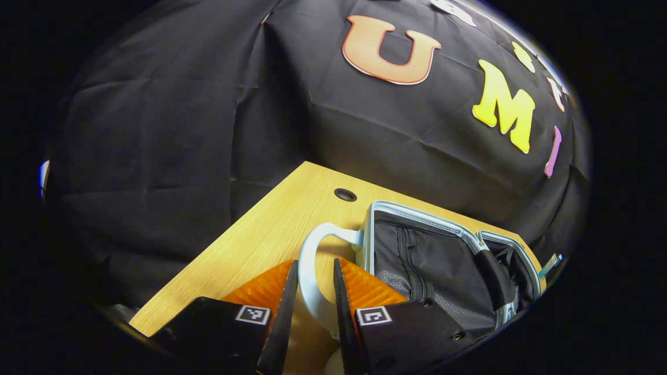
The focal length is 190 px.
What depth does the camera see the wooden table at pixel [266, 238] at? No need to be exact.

Approximately 218 mm.

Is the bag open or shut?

Open

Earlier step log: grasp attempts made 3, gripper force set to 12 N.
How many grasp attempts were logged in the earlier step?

3 attempts

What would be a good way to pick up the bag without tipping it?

Grip its handle and lift slowly

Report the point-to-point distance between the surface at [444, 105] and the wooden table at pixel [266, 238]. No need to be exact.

Approximately 541 mm.

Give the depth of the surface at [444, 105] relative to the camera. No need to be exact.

Approximately 394 mm.

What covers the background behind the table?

Black cloth with colourful letters

